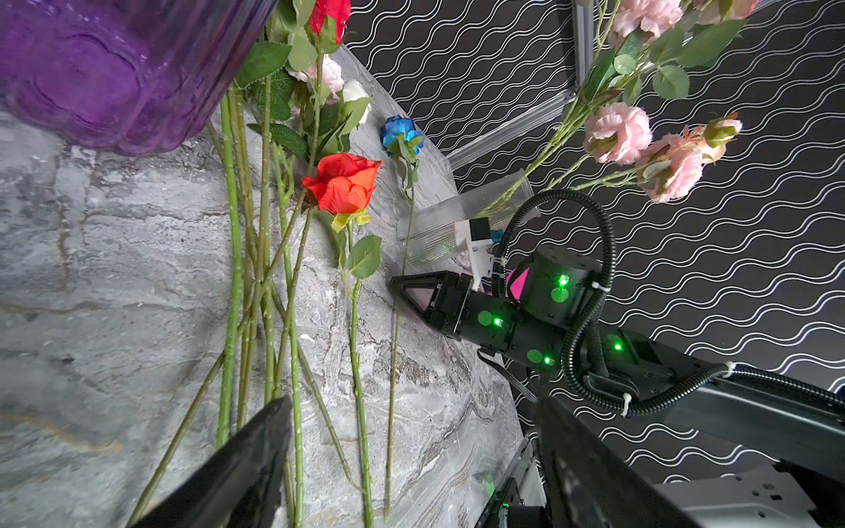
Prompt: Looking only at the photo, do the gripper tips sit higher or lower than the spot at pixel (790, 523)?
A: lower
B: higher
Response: B

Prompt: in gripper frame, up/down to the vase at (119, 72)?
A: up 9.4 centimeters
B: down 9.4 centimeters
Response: A

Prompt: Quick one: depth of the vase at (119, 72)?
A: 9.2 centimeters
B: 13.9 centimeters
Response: B

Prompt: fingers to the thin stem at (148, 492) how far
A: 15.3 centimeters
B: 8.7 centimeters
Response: A

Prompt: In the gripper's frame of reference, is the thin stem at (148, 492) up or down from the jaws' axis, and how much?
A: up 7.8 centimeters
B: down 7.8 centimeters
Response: B

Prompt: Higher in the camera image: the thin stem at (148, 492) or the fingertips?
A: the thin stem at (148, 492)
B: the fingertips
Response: B

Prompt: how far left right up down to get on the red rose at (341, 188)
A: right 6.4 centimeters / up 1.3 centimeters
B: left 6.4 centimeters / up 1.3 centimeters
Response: B

